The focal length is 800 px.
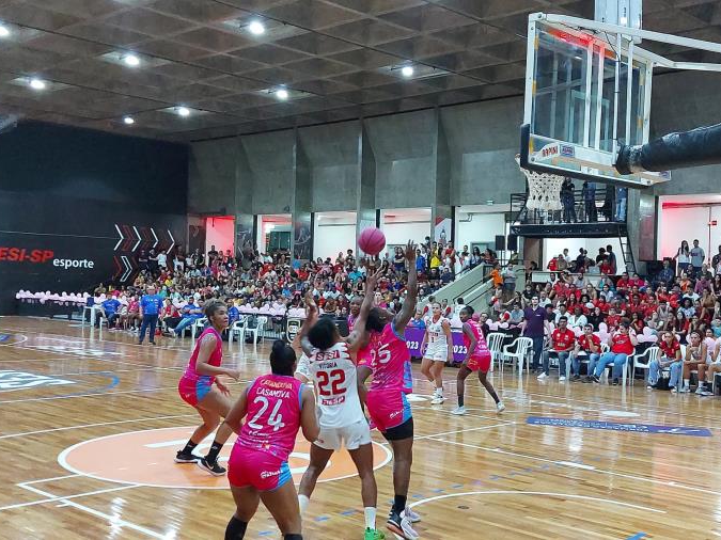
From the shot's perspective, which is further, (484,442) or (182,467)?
(484,442)

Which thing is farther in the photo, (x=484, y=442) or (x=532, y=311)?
(x=532, y=311)

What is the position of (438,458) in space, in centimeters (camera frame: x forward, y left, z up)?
(854, -83, -201)

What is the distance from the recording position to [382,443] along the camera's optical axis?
9270mm

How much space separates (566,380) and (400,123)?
548 inches

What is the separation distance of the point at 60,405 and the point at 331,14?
10.3m

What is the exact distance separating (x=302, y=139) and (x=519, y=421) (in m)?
21.9

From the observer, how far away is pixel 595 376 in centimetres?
1679

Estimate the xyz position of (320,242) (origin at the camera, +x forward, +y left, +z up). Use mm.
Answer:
(36336, 1780, 1231)

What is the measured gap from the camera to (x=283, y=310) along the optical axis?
79.0ft

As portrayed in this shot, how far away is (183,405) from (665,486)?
23.3 feet

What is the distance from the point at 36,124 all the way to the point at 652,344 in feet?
82.7

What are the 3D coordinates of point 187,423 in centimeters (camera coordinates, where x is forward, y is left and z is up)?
(1043, 223, -198)

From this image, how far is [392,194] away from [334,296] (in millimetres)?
6429

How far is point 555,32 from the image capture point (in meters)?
9.27

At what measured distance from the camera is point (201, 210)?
35.7 metres

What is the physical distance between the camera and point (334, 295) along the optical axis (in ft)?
79.9

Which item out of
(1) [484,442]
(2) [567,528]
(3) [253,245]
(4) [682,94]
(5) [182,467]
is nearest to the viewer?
(2) [567,528]

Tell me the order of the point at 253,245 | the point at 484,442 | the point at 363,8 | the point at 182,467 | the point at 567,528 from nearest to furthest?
the point at 567,528
the point at 182,467
the point at 484,442
the point at 363,8
the point at 253,245

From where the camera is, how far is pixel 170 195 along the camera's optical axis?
35.7 meters

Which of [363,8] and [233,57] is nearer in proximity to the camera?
[363,8]

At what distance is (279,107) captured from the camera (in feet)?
90.7

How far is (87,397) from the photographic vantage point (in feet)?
40.7
